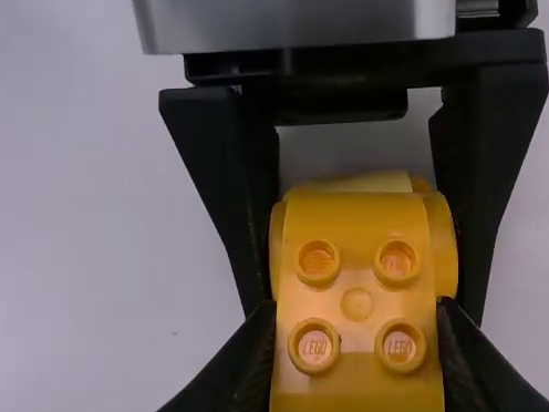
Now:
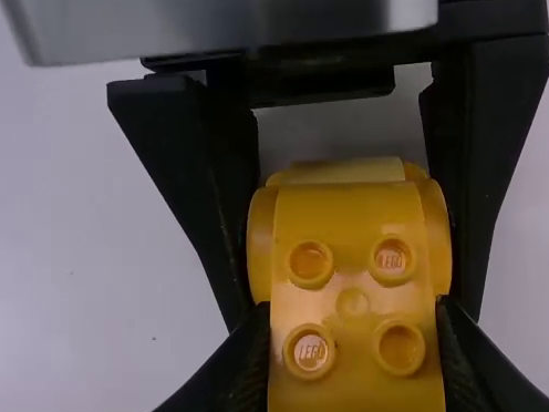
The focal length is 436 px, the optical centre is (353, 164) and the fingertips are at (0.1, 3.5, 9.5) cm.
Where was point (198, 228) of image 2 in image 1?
[228, 225]
